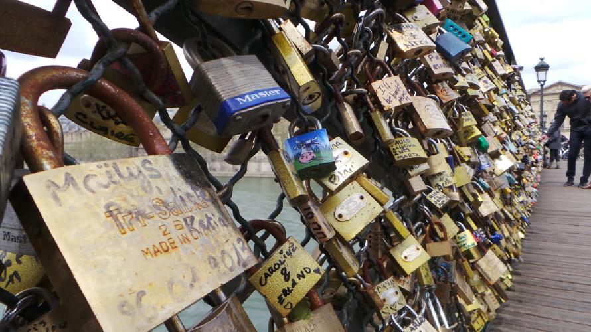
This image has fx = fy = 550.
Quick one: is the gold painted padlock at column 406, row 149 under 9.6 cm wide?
yes

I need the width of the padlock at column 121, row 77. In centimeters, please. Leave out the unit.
4.8

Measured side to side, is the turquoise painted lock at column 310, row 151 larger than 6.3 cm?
no

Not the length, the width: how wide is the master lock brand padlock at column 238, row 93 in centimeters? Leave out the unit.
4.5

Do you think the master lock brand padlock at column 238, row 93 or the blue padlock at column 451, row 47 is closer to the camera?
master lock brand padlock

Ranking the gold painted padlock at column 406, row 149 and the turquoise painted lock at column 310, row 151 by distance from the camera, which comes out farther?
gold painted padlock

